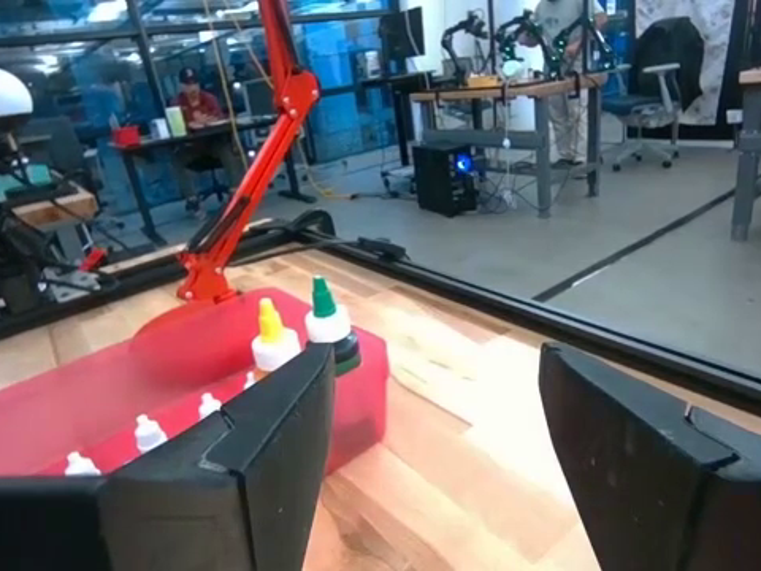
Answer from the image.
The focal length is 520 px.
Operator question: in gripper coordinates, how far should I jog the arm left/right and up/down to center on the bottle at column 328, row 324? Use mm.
left 54 millimeters / down 78 millimeters
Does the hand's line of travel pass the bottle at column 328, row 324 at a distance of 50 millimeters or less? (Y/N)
N
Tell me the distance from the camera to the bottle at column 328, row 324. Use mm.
318 millimeters
